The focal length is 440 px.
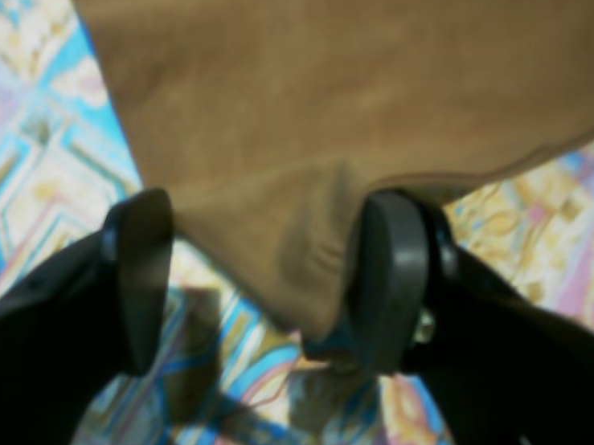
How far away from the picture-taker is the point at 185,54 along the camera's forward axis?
131 mm

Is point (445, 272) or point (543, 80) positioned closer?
point (445, 272)

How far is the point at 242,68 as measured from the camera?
138 millimetres

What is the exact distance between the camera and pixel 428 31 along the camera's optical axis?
157mm

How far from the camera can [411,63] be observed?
15.6 cm

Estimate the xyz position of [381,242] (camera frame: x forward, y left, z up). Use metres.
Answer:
(0.085, -0.016, -0.004)

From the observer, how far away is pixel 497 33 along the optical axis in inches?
6.44

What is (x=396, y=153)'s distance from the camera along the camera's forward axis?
0.151m

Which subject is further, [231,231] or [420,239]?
[231,231]

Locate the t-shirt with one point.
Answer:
[394,56]

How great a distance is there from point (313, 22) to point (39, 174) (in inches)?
3.77

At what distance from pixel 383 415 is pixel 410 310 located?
0.083 m

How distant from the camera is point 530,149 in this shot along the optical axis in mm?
165

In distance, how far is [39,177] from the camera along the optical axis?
4.68 inches

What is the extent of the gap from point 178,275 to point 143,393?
36 millimetres

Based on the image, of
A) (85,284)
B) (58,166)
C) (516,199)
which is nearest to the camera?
(85,284)

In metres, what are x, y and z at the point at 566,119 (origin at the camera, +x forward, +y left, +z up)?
(0.171, -0.101, 0.038)

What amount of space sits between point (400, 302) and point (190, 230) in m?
0.067
